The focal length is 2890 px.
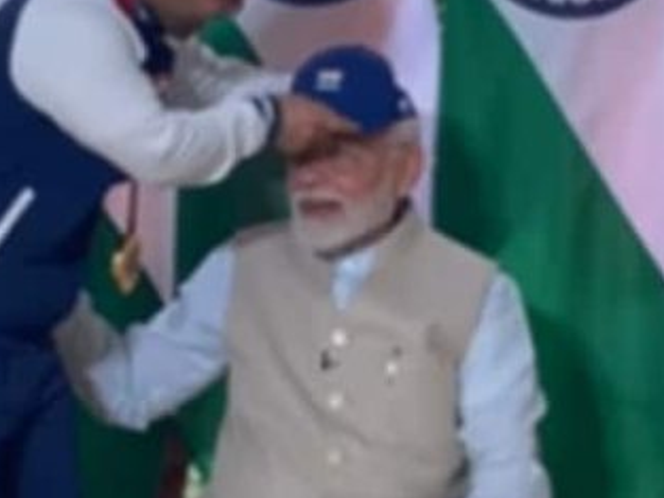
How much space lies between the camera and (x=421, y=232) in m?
3.23

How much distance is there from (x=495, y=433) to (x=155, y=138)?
520 mm

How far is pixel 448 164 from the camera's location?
342 centimetres

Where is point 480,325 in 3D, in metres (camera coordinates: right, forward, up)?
(0.16, 3.19, -0.08)

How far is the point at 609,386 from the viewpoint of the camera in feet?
11.3

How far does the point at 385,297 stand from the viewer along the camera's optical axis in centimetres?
320

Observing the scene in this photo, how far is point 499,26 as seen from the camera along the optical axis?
3388 millimetres

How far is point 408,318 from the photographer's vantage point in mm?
3186

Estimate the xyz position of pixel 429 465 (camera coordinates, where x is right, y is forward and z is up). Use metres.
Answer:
(0.11, 3.20, -0.24)

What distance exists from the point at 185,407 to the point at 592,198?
1.78ft

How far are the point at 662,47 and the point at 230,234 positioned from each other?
1.81 feet

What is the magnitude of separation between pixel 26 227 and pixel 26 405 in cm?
20

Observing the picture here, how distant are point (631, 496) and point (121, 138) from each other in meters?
0.86

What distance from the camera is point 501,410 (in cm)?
316

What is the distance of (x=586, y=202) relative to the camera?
135 inches

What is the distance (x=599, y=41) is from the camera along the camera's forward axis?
3.39m

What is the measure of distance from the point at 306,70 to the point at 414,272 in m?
0.26

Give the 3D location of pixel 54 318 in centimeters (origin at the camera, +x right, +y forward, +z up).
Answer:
(-30, 315, -8)
